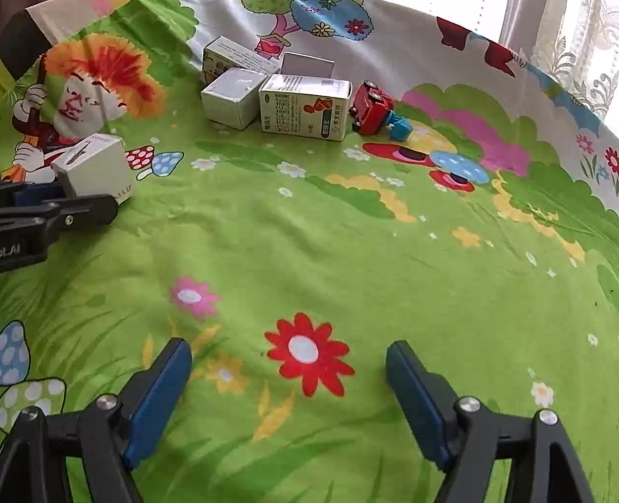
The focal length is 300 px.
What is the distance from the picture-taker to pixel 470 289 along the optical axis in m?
0.148

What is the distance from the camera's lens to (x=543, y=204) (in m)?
0.213

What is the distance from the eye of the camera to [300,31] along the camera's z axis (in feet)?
0.900

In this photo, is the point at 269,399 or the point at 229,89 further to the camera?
the point at 229,89

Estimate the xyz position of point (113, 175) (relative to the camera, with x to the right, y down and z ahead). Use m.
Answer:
(-0.118, -0.047, 0.151)

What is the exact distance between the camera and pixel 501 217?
0.628ft

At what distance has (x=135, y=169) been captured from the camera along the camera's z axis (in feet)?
0.649

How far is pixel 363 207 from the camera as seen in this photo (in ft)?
0.599

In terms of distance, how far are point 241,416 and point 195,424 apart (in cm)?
1.9

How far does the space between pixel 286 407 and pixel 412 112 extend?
284 mm

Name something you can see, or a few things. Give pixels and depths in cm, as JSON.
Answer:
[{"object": "red toy car", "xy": [371, 106], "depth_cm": 22.6}]

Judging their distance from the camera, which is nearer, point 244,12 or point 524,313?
point 524,313

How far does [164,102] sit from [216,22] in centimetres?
13.0

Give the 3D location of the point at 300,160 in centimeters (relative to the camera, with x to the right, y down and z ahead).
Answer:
(-0.6, -6.6, 21.1)

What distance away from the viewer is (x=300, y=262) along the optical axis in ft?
0.498

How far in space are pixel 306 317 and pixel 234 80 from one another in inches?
8.08

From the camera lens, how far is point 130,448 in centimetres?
5.5

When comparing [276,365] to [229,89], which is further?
[229,89]
